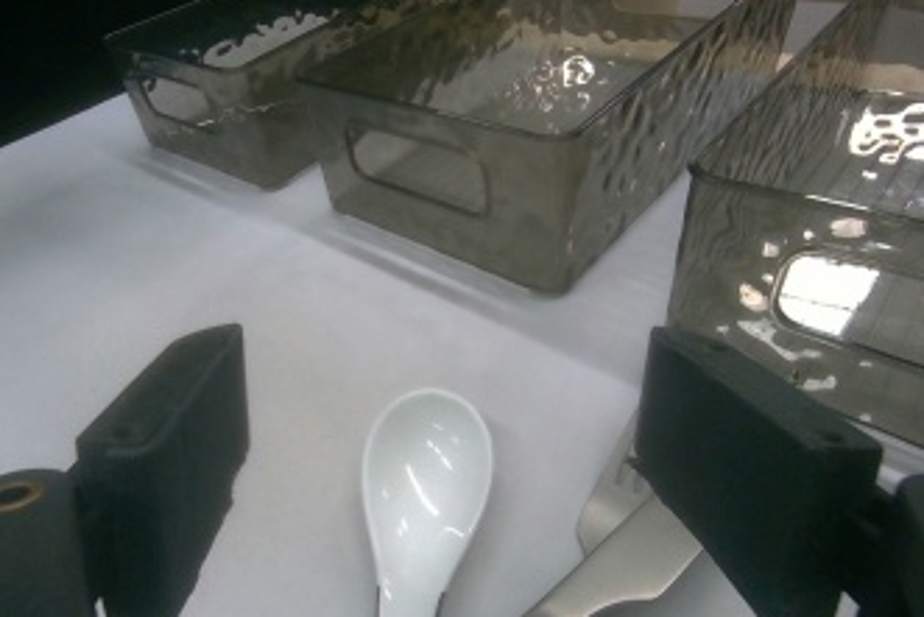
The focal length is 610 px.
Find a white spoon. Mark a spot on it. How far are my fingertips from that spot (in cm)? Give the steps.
Where the fingertips would meet: pixel (435, 356), depth: about 11.2 cm
White spoon: pixel (425, 489), depth: about 20.5 cm
Forward = object depth - fingertip depth = 20.5 - 11.2 = 9.3 cm
Right of the fingertips: about 0.4 cm
Down from the fingertips: about 5.0 cm
Total distance = sqrt(forward^2 + right^2 + down^2) = sqrt(9.3^2 + 0.4^2 + 5.0^2) = 10.6 cm
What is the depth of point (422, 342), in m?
0.26
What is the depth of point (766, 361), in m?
0.21
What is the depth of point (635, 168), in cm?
26.9
